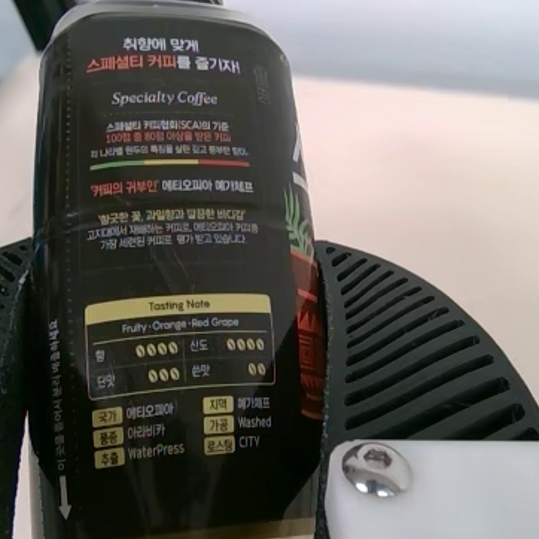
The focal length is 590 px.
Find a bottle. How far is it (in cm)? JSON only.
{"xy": [177, 386], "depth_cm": 9.1}
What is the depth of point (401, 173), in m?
0.385
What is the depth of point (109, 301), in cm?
9.5
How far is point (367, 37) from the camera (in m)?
0.478
